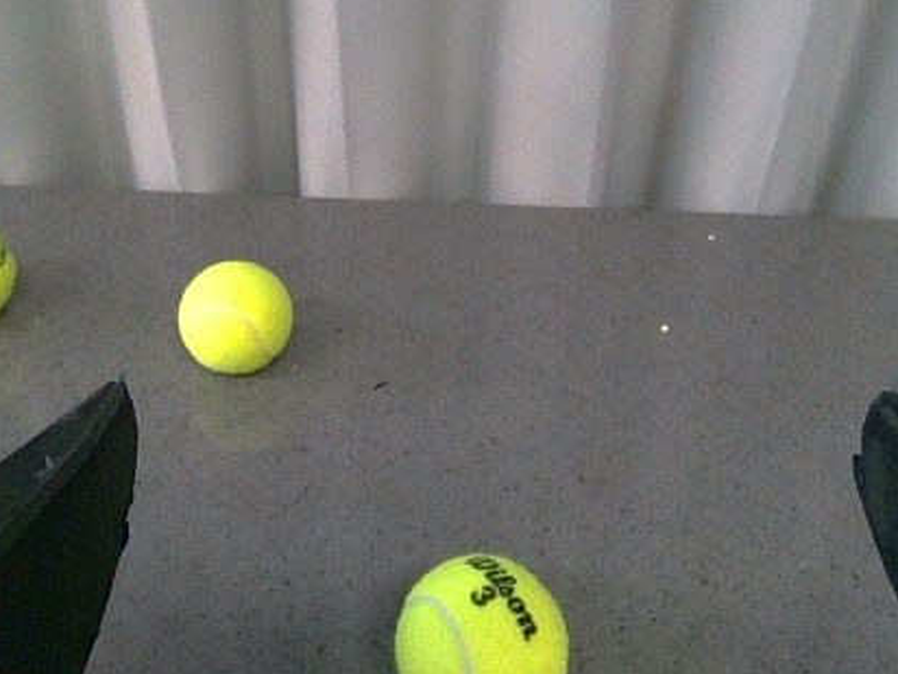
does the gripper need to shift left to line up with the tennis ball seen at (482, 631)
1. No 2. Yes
1
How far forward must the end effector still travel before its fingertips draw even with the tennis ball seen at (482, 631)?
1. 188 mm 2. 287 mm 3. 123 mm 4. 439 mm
3
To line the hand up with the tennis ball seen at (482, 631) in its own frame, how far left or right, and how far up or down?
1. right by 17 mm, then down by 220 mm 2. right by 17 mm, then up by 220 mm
1
